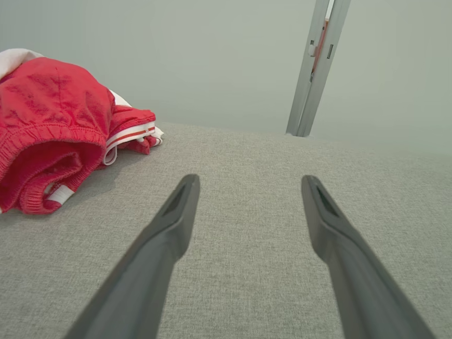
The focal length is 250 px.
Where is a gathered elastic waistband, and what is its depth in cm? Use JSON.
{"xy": [40, 133], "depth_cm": 20.2}
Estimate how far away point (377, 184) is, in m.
0.341
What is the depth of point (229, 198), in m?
0.282
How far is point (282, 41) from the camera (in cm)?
63.5
